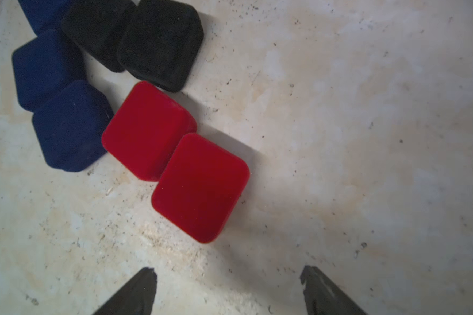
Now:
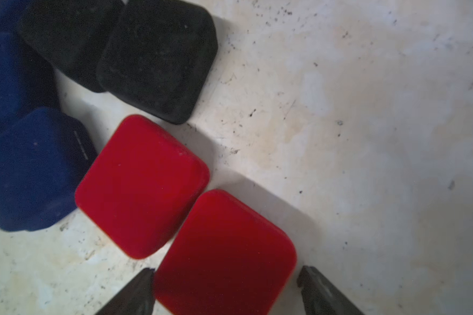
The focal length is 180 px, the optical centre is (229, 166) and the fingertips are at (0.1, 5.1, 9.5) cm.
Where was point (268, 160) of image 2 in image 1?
[240, 115]
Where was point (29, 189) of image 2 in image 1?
[70, 136]
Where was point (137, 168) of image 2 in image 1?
[144, 117]
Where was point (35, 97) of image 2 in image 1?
[73, 75]
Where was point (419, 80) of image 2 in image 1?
[349, 52]
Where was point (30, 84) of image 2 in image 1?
[69, 66]
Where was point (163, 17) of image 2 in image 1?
[162, 13]
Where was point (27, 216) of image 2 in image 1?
[68, 155]
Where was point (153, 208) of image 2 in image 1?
[155, 143]
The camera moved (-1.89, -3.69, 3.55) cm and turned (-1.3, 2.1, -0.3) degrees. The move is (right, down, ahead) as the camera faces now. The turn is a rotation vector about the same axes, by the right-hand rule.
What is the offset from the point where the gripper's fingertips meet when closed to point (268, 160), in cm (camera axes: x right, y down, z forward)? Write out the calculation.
Match in image 1: (240, 115)
Lens distortion: small, but non-square pixels can throw off triangulation
Depth by eye: about 10.3 cm
Right of the camera = (x - centre x) * depth / focal length = (268 - 229) * 10.3 / 180 = 2.2 cm
Down from the camera = (y - centre y) * depth / focal length = (160 - 166) * 10.3 / 180 = -0.3 cm
From the fingertips = (right, down, depth) - fingertips = (2.2, -0.3, 10.3) - (0.1, 5.1, 9.5) = (2.1, -5.4, 0.8) cm
Between the fingers? no
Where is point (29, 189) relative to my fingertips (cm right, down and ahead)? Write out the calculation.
Match in image 1: (70, 136)
Lens distortion: small, but non-square pixels can throw off triangulation
Depth by eye: about 9.9 cm
Right of the camera: about -11.0 cm
Down from the camera: about 1.1 cm
From the fingertips = (right, down, depth) - fingertips = (-11.0, 1.1, 9.9) - (0.1, 5.1, 9.5) = (-11.1, -4.0, 0.4) cm
Between the fingers? no
